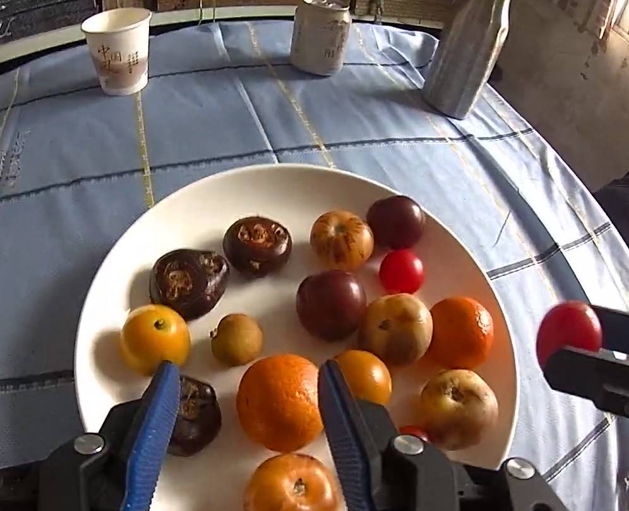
Is the spot at (288, 458) further away from the camera than the spot at (278, 186)?
nope

How far from the camera would you say the spot at (434, 337) is?
around 215 millimeters

How far from the spot at (73, 0) is the spot at (278, 186)?
around 1134 millimeters

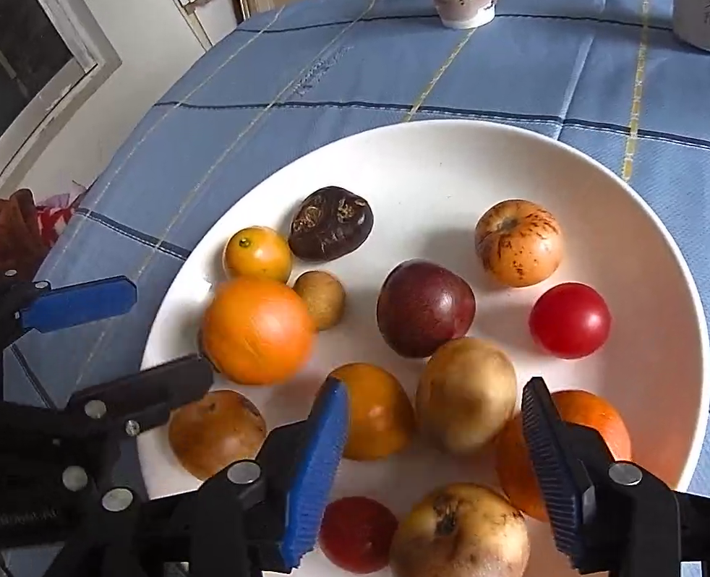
Is the spot at (98, 324) further away from the camera than the spot at (224, 129)?
nope

How far from the camera would you say the spot at (335, 254) is?
around 228 millimeters

How far from the spot at (224, 129) is the spot at (192, 91)?
around 142 millimeters

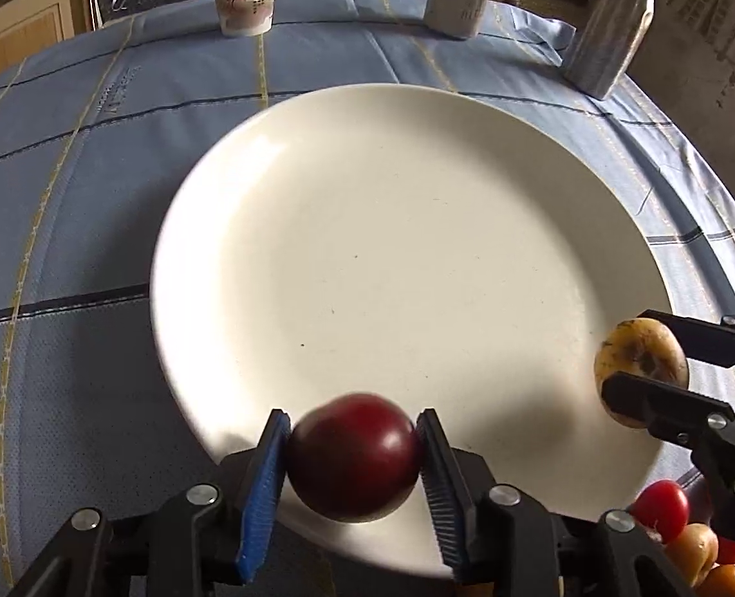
Is the spot at (106, 471) further away from the camera than the spot at (322, 16)?
nope

How far from the camera would you say the spot at (194, 516) is?
around 64 millimeters

How far from the spot at (143, 90) is the spot at (322, 16)?
around 222 millimeters

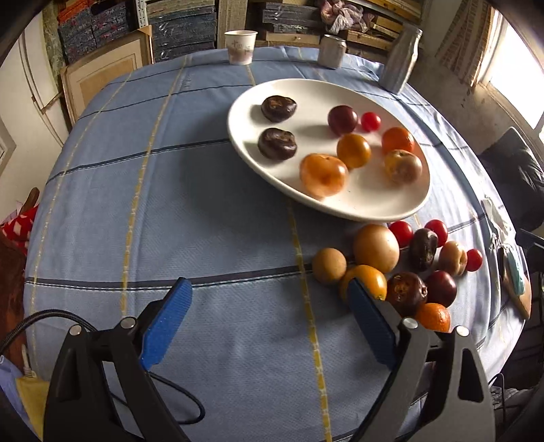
Is the spot at (296, 309) further away from the camera than the spot at (120, 140)?
nope

How far from the camera would you say the spot at (401, 158) is?
around 187 millimeters

How far from the spot at (376, 74) is the spot at (120, 140)?
around 663 millimeters

